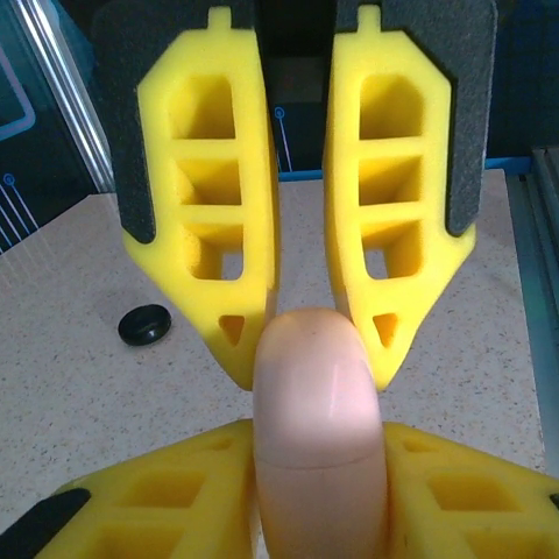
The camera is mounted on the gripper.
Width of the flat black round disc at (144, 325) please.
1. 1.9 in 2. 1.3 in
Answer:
1
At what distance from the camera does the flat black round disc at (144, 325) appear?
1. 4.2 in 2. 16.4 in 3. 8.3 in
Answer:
2
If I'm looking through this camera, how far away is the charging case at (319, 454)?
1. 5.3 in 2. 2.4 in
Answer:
2
